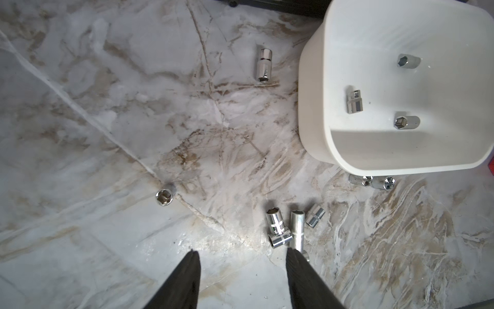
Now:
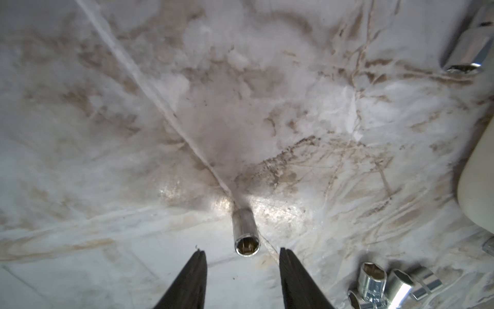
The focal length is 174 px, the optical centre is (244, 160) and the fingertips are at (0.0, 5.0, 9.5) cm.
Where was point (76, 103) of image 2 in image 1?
[49, 136]
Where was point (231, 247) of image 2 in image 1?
[165, 214]
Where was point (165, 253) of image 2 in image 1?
[117, 230]
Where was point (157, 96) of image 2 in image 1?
[98, 124]
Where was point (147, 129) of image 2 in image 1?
[94, 144]
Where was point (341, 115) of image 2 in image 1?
[211, 115]
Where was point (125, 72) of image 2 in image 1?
[78, 115]
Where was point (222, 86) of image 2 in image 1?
[136, 112]
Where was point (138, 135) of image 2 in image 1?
[88, 148]
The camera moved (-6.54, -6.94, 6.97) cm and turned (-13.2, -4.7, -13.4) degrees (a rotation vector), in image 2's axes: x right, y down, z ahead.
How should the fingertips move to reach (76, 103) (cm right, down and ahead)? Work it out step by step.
Match in image 1: (49, 136)
Lens distortion: small
Corrected for the turn = (49, 136) rotated by (13.2, 4.7, 13.4) degrees = (79, 53)
Shift in y = 53 - 103 = -50 px
Pixels from centre = 53 - 160 = -107 px
Depth = (focal length × move down - pixels from centre × move ahead) / shift = (174 × (-6.94) - (-107) × 6.97) / (-50) = (-1207.56 - (-745.79)) / (-50) = -461.77 / (-50) = 9.2 cm
Right of the camera = (x - centre x) × depth / focal length = (76 - 244) × 9.2 / 174 = -8.9 cm
Down from the camera = (y - centre y) × depth / focal length = (103 - 160) × 9.2 / 174 = -3.0 cm
Offset = (right, down, depth) - fingertips = (-8.9, -3.0, 9.2) - (0.0, 5.0, 9.5) = (-8.9, -8.0, -0.3) cm
If I closed now, would that point be between the fingertips? no
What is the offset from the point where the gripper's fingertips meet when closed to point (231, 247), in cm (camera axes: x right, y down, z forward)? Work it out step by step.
Match in image 1: (165, 214)
Lens distortion: small
Corrected for the turn = (165, 214) rotated by (13.2, 4.7, 13.4) degrees = (179, 155)
Shift in y = 155 - 247 = -92 px
Pixels from centre = 155 - 160 = -5 px
Depth = (focal length × move down - pixels from centre × move ahead) / shift = (174 × (-6.94) - (-5) × 6.97) / (-92) = (-1207.56 - (-34.85)) / (-92) = -1172.71 / (-92) = 12.7 cm
Right of the camera ≈ -1.0 cm
Down from the camera ≈ 6.0 cm
Offset = (right, down, depth) - fingertips = (-1.0, 6.0, 12.7) - (0.0, 5.0, 9.5) = (-1.0, 1.0, 3.2) cm
If I closed now, would that point be between the fingertips? no
